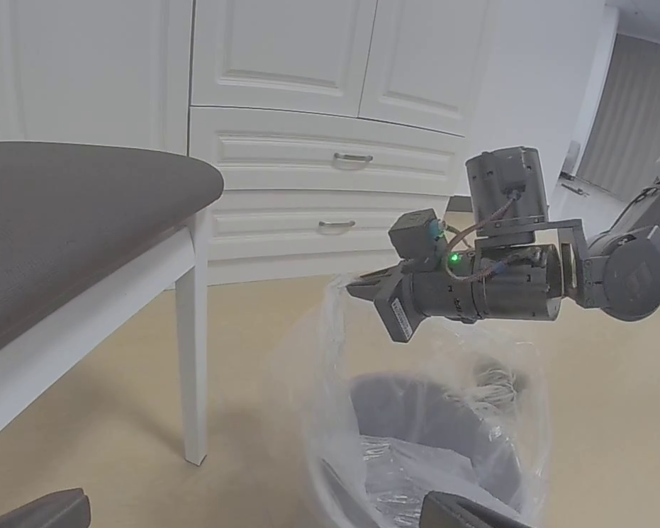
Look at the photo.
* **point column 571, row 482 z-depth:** 59 centimetres
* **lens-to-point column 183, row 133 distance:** 70 centimetres
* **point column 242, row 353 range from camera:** 72 centimetres
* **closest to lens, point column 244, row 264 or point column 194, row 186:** Point column 194, row 186
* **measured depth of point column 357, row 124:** 88 centimetres
